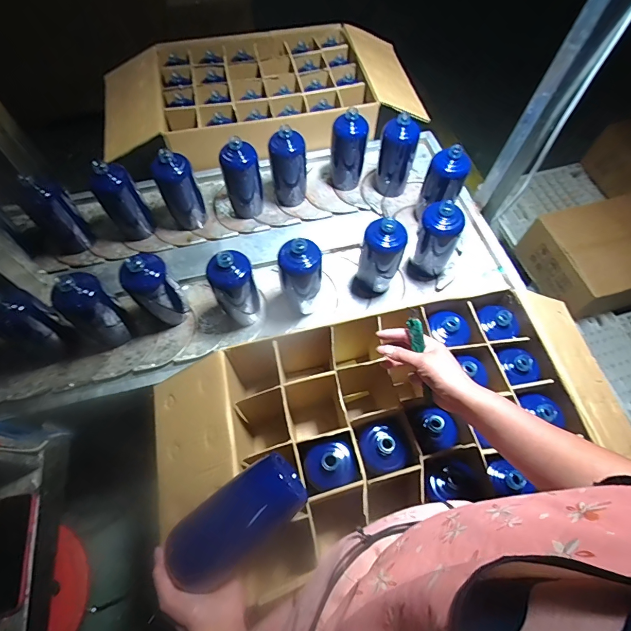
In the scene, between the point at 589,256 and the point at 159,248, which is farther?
the point at 589,256

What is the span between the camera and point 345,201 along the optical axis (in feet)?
3.044

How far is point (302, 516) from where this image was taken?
529 millimetres

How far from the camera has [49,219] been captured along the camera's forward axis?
0.808 meters

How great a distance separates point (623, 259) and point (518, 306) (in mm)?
960

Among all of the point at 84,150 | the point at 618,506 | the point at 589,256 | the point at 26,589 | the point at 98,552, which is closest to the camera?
the point at 618,506

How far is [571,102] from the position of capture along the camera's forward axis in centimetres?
67.5

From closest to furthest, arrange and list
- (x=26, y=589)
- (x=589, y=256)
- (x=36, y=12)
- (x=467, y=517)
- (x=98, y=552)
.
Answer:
(x=467, y=517) → (x=26, y=589) → (x=98, y=552) → (x=589, y=256) → (x=36, y=12)

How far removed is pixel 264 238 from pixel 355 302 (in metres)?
0.255

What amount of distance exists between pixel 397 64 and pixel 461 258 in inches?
25.75

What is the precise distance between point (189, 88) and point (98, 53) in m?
1.180

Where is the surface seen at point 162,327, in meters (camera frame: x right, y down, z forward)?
(-0.323, 0.024, 0.788)

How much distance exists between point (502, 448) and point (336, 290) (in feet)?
1.562

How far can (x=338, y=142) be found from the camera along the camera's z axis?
34.25 inches

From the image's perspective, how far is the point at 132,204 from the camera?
0.798 metres

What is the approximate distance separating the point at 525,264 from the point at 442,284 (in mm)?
882

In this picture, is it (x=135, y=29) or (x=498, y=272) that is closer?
(x=498, y=272)

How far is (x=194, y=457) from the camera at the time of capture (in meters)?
0.600

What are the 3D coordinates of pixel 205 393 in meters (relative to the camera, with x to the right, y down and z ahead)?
(-0.185, 0.132, 0.627)

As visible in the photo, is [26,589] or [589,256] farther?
[589,256]

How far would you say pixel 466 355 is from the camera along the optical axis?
2.145 feet

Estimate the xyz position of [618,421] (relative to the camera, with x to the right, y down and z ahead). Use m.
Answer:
(0.518, 0.182, 0.638)

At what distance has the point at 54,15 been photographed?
1602 millimetres
